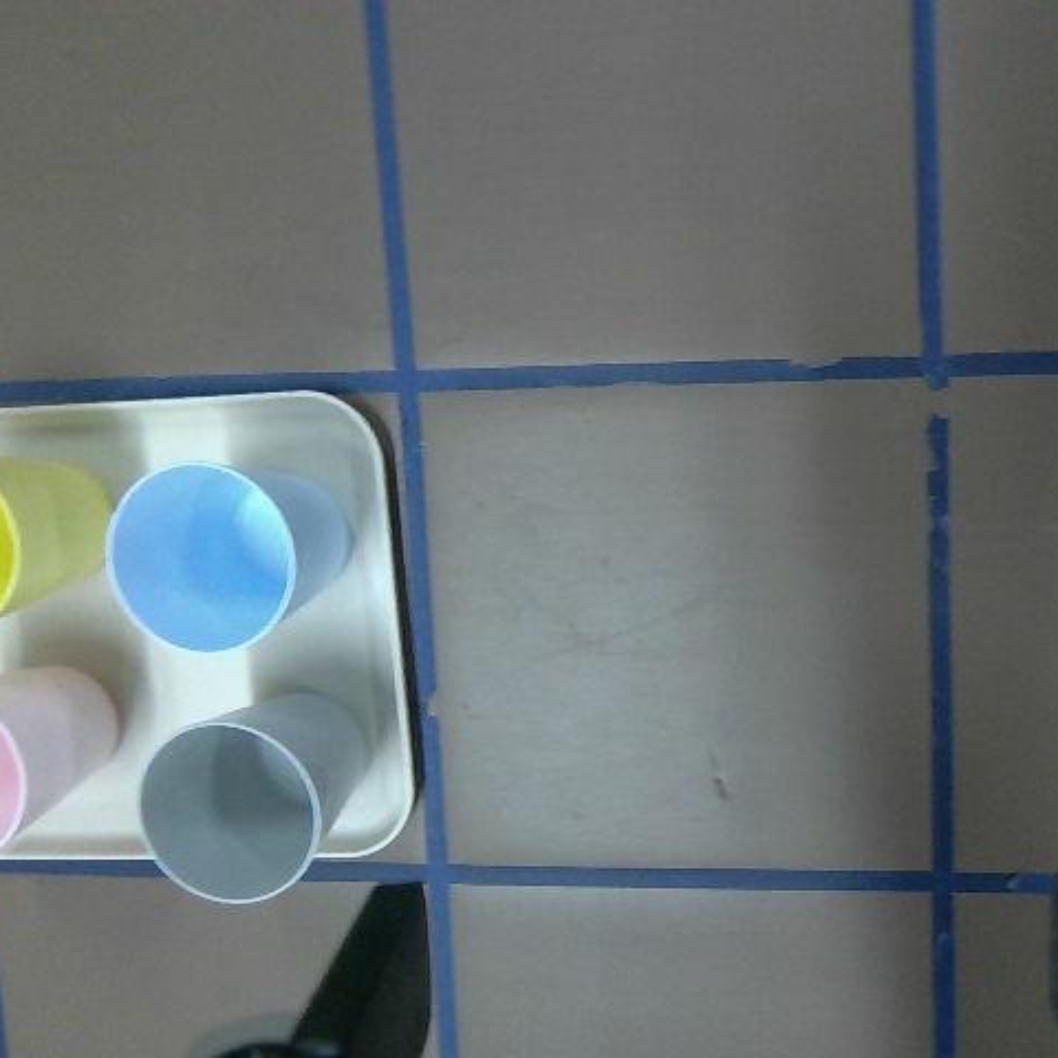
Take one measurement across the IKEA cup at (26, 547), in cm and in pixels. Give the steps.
Real span ≈ 6.1 cm
Opposite edges: (26, 461), (26, 602)
Span in the image = 602 - 461 = 141 px
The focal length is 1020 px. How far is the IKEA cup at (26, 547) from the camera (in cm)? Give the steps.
Distance = focal length · real span / span in the image = 1020 · 6.1 / 141 = 44.1 cm
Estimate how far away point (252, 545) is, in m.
0.484
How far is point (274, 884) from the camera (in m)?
0.419
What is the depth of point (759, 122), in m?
0.447
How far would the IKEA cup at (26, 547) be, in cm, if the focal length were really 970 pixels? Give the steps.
Distance = focal length · real span / span in the image = 970 · 6.1 / 141 = 42.0 cm
